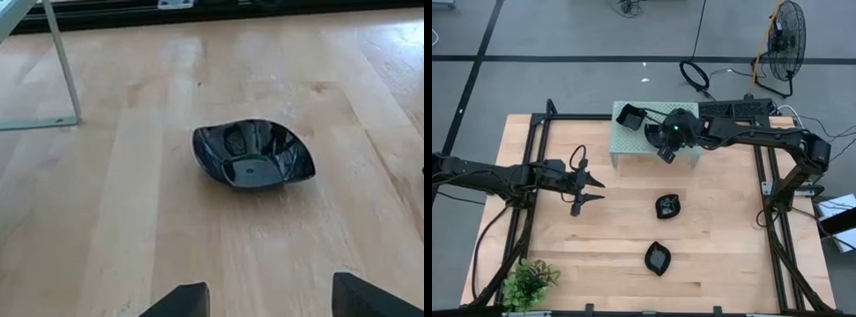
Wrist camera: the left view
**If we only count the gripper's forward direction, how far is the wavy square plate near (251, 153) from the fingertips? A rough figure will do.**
Close to 25 centimeters.

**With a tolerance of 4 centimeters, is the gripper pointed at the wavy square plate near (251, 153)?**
Yes

